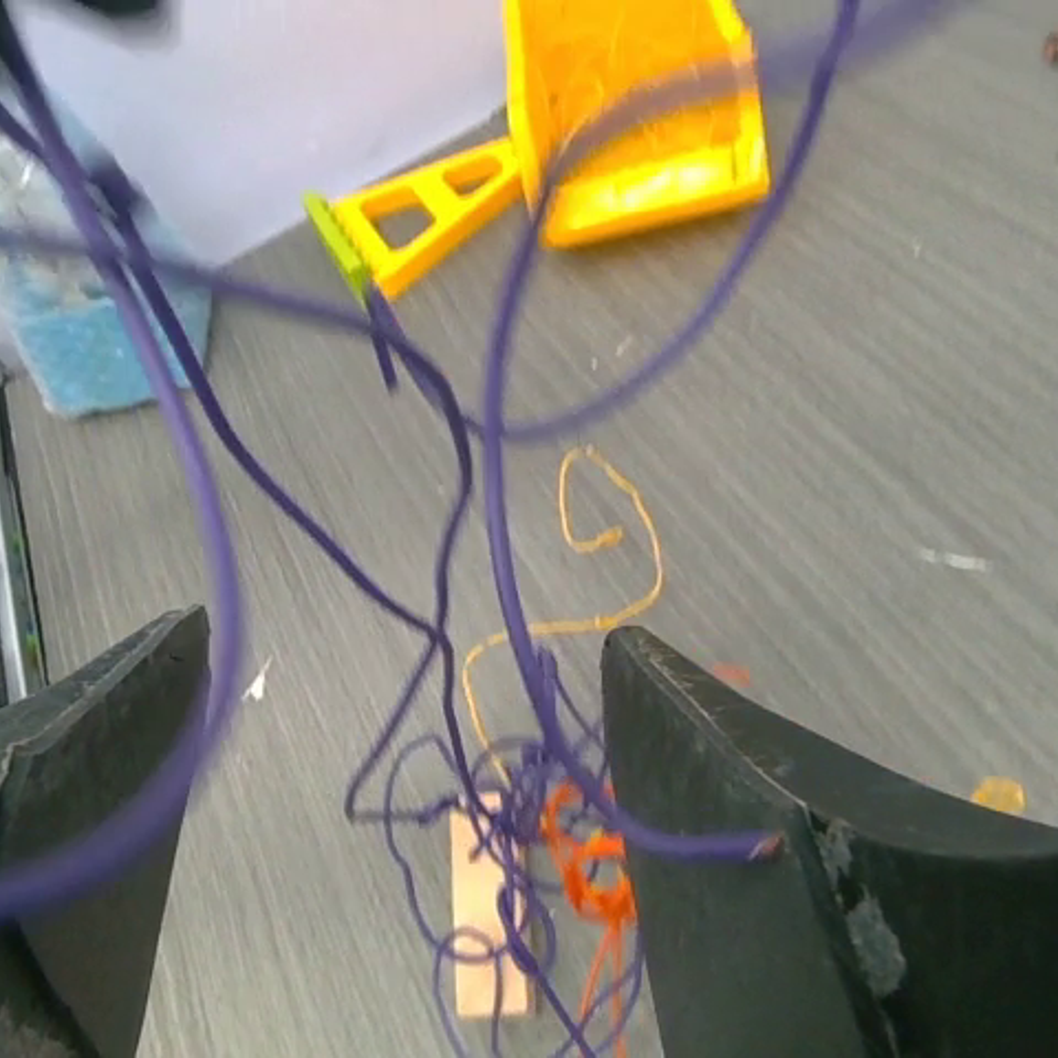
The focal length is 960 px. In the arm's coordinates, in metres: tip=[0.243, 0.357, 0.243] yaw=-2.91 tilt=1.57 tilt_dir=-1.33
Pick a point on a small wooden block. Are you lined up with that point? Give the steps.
Small wooden block: at (488, 981)
Where the gripper would land if lowered straight down: (607, 991)
Gap right in the image ≈ -0.037 m
Gap up in the image ≈ 0.003 m
Image right, in the arm's axes = (cos(yaw), sin(yaw)) = (cos(-2.91), sin(-2.91)) = (-0.973, -0.230)
Image up, in the arm's axes = (-sin(yaw), cos(yaw)) = (0.230, -0.973)
Move = gap right × image right + gap up × image up = -0.037 × (-0.973, -0.230) + 0.003 × (0.230, -0.973) = (0.037, 0.006) m
New position = tip + move = (0.243, 0.357) + (0.037, 0.006) = (0.280, 0.363) m
Distance to move = √(0.037² + 0.006²) = 0.037 m
Lined up (within 0.02 m)? 0.037 ≥ 0.02, so no
